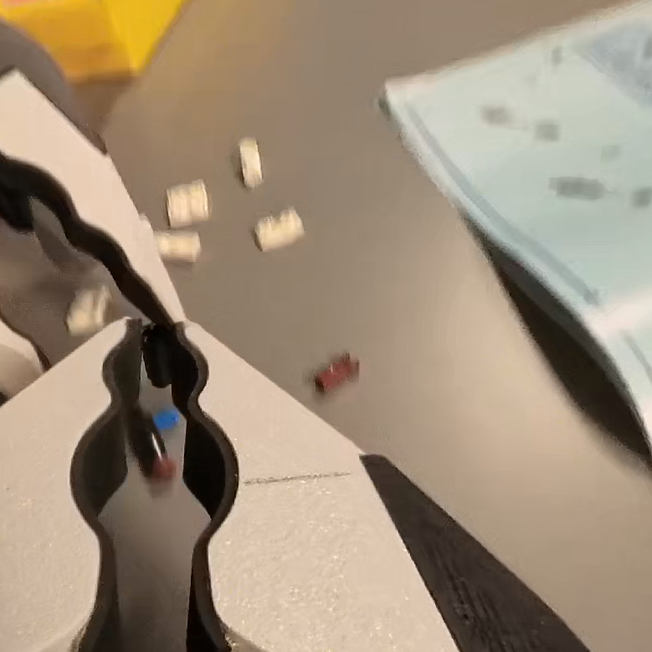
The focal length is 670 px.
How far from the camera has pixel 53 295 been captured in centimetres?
25.5

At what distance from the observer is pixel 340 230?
0.843 feet

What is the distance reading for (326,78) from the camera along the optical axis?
1.079 ft

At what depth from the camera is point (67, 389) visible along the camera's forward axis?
102 mm

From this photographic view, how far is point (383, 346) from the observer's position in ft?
0.717

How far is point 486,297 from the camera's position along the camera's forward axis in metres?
0.227

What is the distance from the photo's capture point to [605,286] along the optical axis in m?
0.202

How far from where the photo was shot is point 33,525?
7.6 centimetres

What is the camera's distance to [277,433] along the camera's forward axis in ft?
0.328
